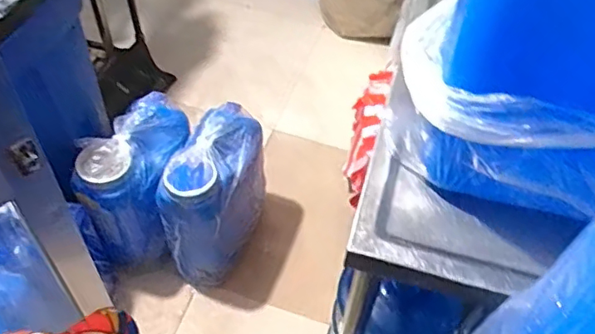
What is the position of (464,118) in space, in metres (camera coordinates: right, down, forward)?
(0.170, -0.050, 0.571)

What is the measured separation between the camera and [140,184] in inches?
51.67

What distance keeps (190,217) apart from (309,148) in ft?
2.052

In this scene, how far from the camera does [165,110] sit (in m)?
1.389

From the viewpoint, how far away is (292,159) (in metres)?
1.837

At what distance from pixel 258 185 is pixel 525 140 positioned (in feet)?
3.151

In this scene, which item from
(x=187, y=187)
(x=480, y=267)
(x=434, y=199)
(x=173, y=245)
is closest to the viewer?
(x=480, y=267)

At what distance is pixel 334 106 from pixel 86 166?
3.213ft

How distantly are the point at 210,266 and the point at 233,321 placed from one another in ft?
0.550

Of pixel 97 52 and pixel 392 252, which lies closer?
pixel 392 252

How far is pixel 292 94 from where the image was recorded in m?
2.053

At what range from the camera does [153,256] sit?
147.0cm

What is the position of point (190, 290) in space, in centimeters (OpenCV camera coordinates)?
(-29.7, 34.4, 155.7)

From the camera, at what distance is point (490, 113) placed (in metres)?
0.552

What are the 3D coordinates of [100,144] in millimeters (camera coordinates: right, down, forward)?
(-453, -53, 1289)

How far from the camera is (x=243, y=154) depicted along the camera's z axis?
1358 millimetres

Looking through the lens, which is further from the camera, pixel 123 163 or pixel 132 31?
pixel 132 31

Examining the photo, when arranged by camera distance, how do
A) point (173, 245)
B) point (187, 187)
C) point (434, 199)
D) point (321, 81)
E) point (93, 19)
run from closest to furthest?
1. point (434, 199)
2. point (187, 187)
3. point (173, 245)
4. point (93, 19)
5. point (321, 81)

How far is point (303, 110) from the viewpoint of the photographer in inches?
79.24

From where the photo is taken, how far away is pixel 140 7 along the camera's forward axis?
224.1 cm

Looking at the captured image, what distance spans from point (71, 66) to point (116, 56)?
0.813 metres

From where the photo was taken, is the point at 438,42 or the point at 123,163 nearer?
the point at 438,42

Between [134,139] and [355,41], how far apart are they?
41.66 inches
